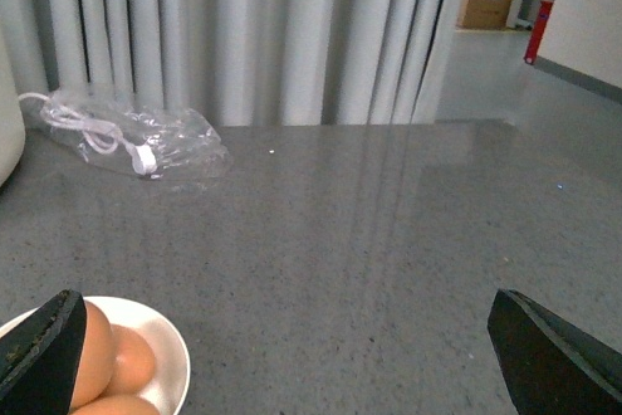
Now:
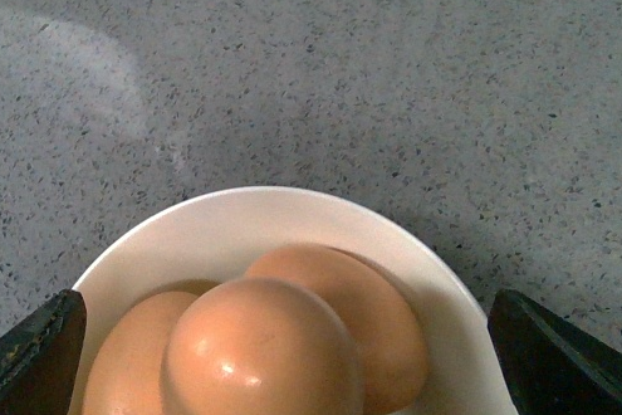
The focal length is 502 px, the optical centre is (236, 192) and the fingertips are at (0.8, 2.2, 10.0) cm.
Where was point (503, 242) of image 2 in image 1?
[192, 319]
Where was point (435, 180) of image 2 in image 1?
[154, 302]
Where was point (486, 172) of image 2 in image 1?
[180, 293]
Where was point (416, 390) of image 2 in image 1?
[150, 371]
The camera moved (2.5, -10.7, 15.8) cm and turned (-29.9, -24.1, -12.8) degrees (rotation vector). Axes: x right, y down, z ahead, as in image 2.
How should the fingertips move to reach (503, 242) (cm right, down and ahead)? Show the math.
Same point in image 1: (192, 319)
Lens distortion: small
Corrected for the turn = (192, 319) rotated by (29.9, 24.1, 12.8) degrees = (416, 61)
Shift in y = 61 − 242 = -181 px
Pixels from centre = 61 − 192 = -131 px
Depth = (focal length × move down − pixels from centre × move ahead) / shift = (502 × (-10.7) − (-131) × 15.8) / (-181) = (-5371.4 − (-2069.8)) / (-181) = -3301.6 / (-181) = 18.2 cm
Right of the camera = (x − centre x) × depth / focal length = (503 − 236) × 18.2 / 502 = 9.7 cm
Down from the camera = (y − centre y) × depth / focal length = (242 − 192) × 18.2 / 502 = 1.8 cm
Offset = (right, down, depth) − fingertips = (9.7, 1.8, 18.2) − (0.8, 2.2, 10.0) = (8.9, -0.4, 8.2) cm
Would closing now pinch that exact spot? no
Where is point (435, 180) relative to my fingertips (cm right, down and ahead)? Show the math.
Same point in image 1: (154, 302)
Lens distortion: small
Corrected for the turn = (154, 302) rotated by (29.9, 24.1, 12.8) degrees = (381, 34)
Shift in y = 34 − 180 = -146 px
Pixels from centre = 34 − 192 = -158 px
Depth = (focal length × move down − pixels from centre × move ahead) / shift = (502 × (-10.7) − (-158) × 15.8) / (-146) = (-5371.4 − (-2496.4)) / (-146) = -2875 / (-146) = 19.7 cm
Right of the camera = (x − centre x) × depth / focal length = (435 − 236) × 19.7 / 502 = 7.8 cm
Down from the camera = (y − centre y) × depth / focal length = (180 − 192) × 19.7 / 502 = -0.5 cm
Offset = (right, down, depth) − fingertips = (7.8, -0.5, 19.7) − (0.8, 2.2, 10.0) = (7.0, -2.7, 9.7) cm
Would closing now pinch that exact spot? no
